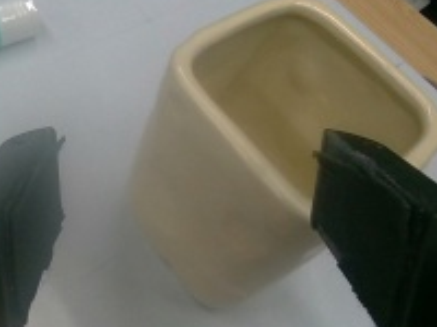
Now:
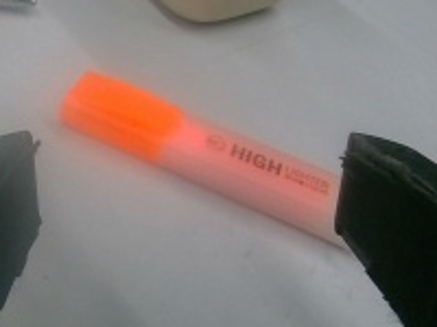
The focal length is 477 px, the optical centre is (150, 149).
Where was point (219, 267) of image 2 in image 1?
out of view
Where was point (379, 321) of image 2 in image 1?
out of view
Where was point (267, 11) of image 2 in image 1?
hidden
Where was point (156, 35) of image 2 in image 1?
hidden
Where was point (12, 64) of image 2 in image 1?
out of view
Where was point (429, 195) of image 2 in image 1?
on the gripper
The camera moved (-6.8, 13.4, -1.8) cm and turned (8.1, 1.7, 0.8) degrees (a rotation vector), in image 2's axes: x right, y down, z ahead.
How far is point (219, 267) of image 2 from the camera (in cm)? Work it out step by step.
In image 1: out of view, so can't triangulate
Depth ~ 15.6 cm
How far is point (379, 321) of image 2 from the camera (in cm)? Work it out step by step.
In image 1: out of view, so can't triangulate
Depth ~ 15.5 cm
